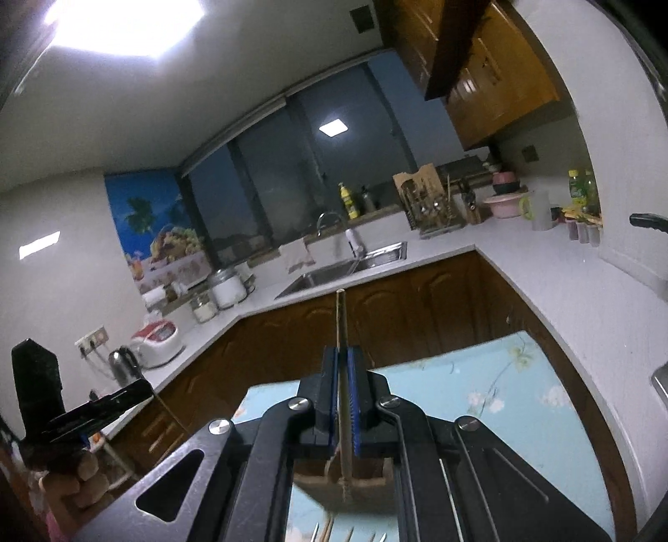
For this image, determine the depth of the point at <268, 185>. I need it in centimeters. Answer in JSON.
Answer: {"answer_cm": 199.5}
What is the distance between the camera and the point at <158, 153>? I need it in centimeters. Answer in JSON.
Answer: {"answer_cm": 159.8}
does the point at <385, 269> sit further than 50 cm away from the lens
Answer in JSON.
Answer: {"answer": true}
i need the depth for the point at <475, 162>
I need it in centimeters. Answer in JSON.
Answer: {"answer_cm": 147.9}
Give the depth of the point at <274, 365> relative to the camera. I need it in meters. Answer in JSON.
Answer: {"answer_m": 1.649}
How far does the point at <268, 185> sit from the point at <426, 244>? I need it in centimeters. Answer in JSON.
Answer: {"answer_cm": 139.4}
